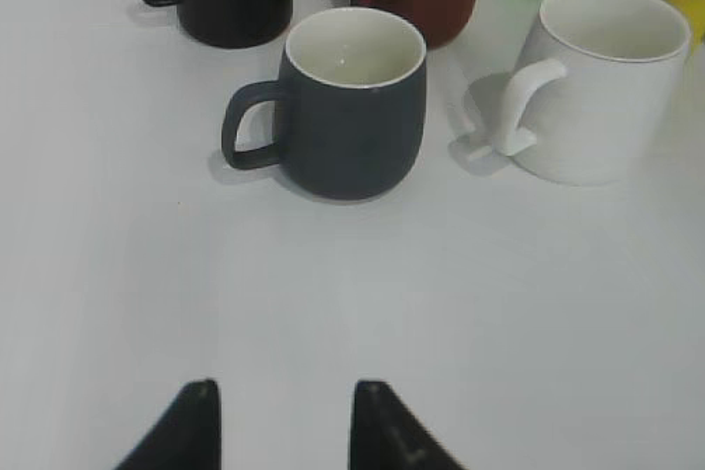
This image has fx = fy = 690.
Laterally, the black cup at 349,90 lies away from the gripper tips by 3.8 cm right.
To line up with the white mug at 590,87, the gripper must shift right.
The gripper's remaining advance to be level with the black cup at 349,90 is 25.4 cm.
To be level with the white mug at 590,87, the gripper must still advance 27.7 cm.
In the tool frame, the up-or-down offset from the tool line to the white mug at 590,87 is 1.8 cm up.
